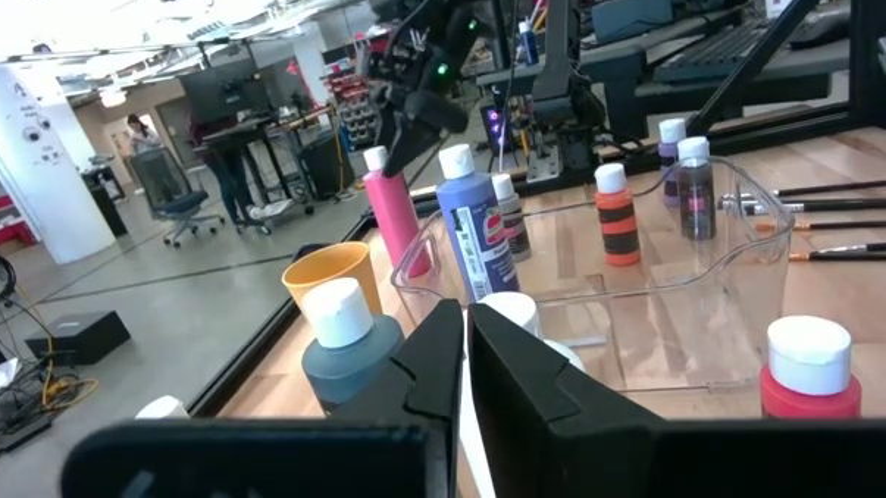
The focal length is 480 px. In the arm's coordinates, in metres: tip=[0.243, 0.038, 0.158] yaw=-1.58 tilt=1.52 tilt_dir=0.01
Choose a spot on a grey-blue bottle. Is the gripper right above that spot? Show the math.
Grey-blue bottle: at (351, 353)
Going straight down, the gripper lands: below the image
Gap right in the image: about -0.064 m
Gap up in the image: about 0.092 m
Image right, in the arm's axes = (cos(yaw), sin(yaw)) = (cos(-1.58), sin(-1.58)) = (-0.009, -1.000)
Image up, in the arm's axes = (-sin(yaw), cos(yaw)) = (1.000, -0.009)
Move = gap right * image right + gap up * image up = -0.064 * (-0.009, -1.000) + 0.092 * (1.000, -0.009) = (0.093, 0.063) m
Target = tip + move = (0.243, 0.038) + (0.093, 0.063) = (0.336, 0.101) m
Length of the move = sqrt(0.093^2 + 0.063^2) = 0.112 m
Lined up (within 0.02 m)? 0.112 >= 0.02, so no
